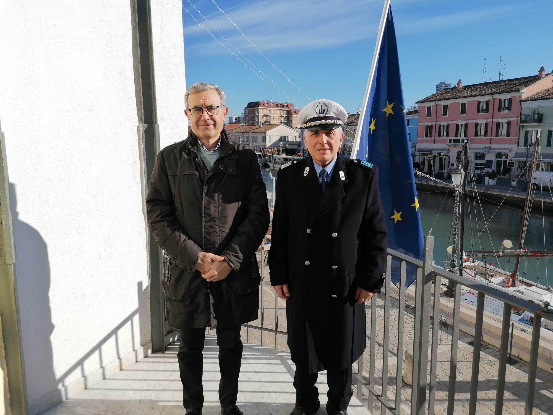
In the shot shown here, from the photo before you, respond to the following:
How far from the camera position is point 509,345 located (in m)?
9.69

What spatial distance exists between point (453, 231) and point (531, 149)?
63.0ft

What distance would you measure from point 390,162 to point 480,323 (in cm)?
174

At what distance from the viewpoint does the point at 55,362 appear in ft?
7.84

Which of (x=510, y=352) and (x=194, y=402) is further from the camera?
(x=510, y=352)

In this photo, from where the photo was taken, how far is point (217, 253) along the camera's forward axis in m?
2.03

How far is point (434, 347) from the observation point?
6.18ft

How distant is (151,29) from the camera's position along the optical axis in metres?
2.72

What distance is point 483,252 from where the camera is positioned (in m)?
23.6

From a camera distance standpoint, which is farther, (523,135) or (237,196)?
(523,135)

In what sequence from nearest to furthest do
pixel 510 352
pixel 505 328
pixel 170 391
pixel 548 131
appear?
pixel 505 328 < pixel 170 391 < pixel 510 352 < pixel 548 131

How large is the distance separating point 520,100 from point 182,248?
41.4 m

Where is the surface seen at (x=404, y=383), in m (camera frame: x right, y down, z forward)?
(2.89, 3.96, 9.02)

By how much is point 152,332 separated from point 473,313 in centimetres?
1101

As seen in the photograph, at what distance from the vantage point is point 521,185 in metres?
33.9

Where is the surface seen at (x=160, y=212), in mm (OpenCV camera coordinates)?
(-586, 26, 2020)

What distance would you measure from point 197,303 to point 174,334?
52.5 inches

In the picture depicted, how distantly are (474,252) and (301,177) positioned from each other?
25.3m

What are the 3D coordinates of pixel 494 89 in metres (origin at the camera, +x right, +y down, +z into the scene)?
(20.97, -11.34, 38.44)

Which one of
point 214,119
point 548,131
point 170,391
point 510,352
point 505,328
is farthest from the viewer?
point 548,131

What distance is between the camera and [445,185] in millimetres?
37406

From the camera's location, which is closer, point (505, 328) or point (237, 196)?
point (505, 328)

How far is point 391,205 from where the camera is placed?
3.13m
